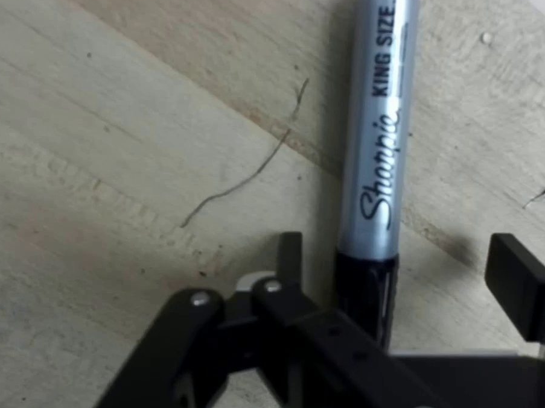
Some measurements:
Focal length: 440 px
Order point 463,368 and the marker @ 378,129 by distance to the camera: which is closest?
Answer: point 463,368
what depth is point 273,41 at
Report lengths in millimeters.
Answer: 153
What's the distance to point 480,278 from the camera position? Report lengths in millimeters.
Answer: 169
